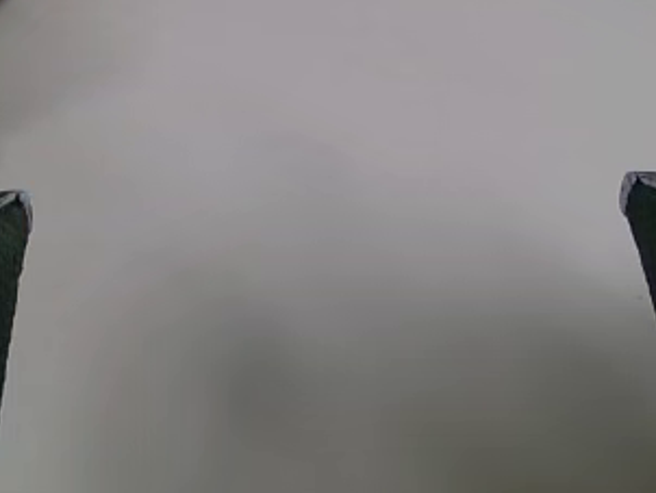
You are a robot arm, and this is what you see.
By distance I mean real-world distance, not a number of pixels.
Operator: What is the Euclidean distance between the spot at (257, 468) and the spot at (200, 402)?
Robot: 1.6 cm
Operator: Please report how much more distance separates the camera from the spot at (116, 9) than from the spot at (200, 402).
Robot: 7.9 cm
Operator: Judge whether the spot at (289, 289) lies more than 10 cm away from the camera. Answer yes or no.
Robot: Yes
Operator: What distance separates the spot at (289, 289) from the spot at (216, 229)?
Robot: 2.2 cm
Operator: Please report the distance between the lens and the spot at (650, 226).
Robot: 10.1 cm
Operator: Work out which of the spot at (646, 218) and the spot at (216, 229) is closer to the camera.
Robot: The spot at (646, 218)
